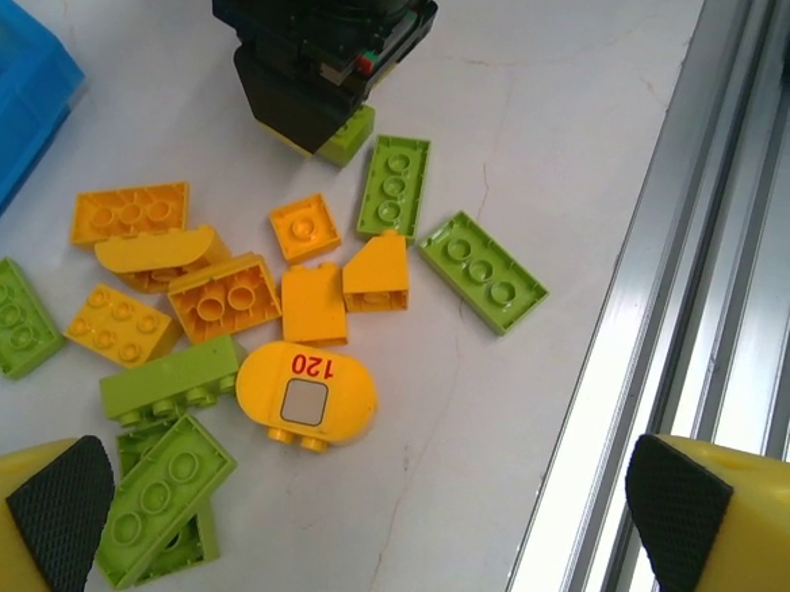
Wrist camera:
Query: After mirroring the image left-to-right, is the orange lego near (118, 327) on the right or left side?
Result: Right.
Query: If the lime green brick near (163, 491) is nudged a bit to the right in the camera view, does the horizontal gap between it and the long green brick near (475, 266) shrink?
Result: Yes.
Query: Is the orange lego near (118, 327) closer to the image's right edge than to its left edge?
Result: No.
Query: In the camera image, which one lacks the other on its right side: the long green brick near (475, 266) or the lime green brick near (163, 491)?
Result: The long green brick.
